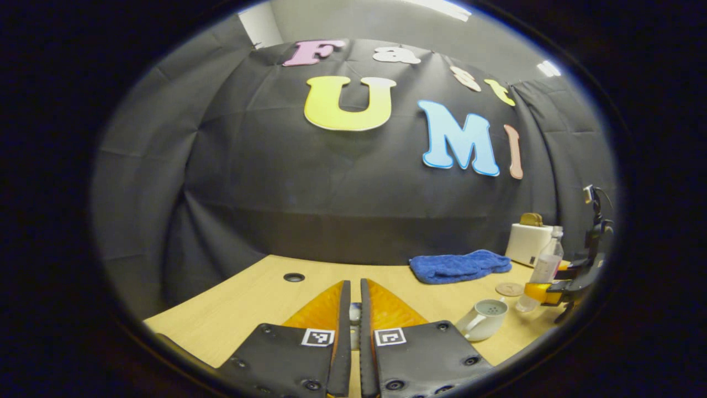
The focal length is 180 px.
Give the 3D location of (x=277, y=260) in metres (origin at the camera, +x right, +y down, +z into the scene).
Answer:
(-0.272, 0.239, 0.565)

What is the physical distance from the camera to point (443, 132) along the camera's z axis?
0.590 meters

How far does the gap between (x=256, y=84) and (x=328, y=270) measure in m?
0.978

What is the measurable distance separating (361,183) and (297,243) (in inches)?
13.15

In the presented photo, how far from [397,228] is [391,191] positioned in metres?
0.148

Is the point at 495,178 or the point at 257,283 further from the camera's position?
the point at 495,178

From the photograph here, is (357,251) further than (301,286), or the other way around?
(357,251)

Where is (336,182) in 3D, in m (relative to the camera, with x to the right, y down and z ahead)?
(-0.055, -0.076, 0.590)

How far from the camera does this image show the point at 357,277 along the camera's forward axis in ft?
1.619

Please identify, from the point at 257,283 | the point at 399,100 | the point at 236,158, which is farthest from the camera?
the point at 399,100

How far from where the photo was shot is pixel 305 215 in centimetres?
58.7

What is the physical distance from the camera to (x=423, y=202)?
1.937 feet

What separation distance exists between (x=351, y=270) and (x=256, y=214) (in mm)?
400

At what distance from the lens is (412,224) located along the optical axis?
23.36 inches

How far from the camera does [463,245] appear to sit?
1.948 ft

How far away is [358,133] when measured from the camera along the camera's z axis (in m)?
0.592

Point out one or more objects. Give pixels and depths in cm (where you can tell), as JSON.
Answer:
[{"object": "round coaster", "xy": [509, 289]}, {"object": "bottle", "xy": [544, 268]}, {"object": "teapot lid", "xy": [355, 314], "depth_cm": 8.7}, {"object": "open teapot", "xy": [483, 319]}]

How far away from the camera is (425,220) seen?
0.591m
